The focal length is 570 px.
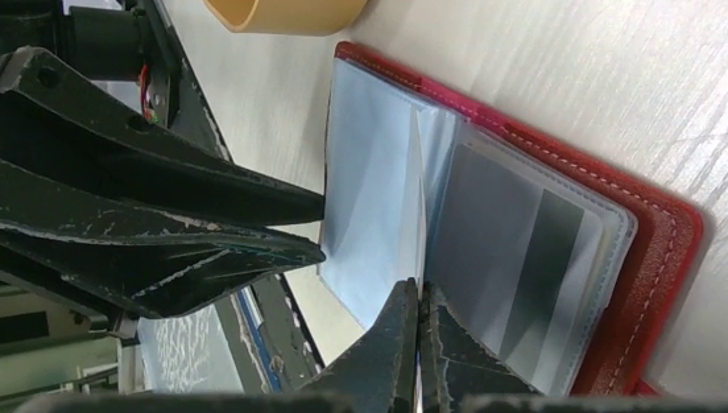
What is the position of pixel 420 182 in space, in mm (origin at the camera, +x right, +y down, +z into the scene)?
(18, -7, 179)

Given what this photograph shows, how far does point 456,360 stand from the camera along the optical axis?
0.089m

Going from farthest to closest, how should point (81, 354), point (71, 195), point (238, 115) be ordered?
point (81, 354) → point (238, 115) → point (71, 195)

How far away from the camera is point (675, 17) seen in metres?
0.108

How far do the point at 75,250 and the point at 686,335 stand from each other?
0.201 metres

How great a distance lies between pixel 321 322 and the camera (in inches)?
10.85

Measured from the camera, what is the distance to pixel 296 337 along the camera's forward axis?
1.000 feet

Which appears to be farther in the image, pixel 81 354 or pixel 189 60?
pixel 81 354

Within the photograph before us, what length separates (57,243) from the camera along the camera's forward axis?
21.3 centimetres

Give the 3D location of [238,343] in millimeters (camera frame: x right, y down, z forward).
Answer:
(-84, 93, 393)

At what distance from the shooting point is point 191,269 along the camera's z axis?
23.5 centimetres

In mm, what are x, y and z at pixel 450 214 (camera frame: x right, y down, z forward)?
(26, 2, 169)

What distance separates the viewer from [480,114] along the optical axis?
0.158 meters

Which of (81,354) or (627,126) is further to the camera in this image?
(81,354)

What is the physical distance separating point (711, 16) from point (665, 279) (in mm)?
52

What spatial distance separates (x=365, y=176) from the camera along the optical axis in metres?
0.209

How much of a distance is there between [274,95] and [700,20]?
0.229 meters

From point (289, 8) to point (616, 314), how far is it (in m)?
0.139

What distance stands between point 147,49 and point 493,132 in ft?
1.462

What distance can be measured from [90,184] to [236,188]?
5.5cm

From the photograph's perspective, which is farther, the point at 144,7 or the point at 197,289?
the point at 144,7

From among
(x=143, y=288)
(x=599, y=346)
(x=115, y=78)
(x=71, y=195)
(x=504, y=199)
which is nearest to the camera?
(x=599, y=346)

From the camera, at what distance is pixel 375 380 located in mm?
82
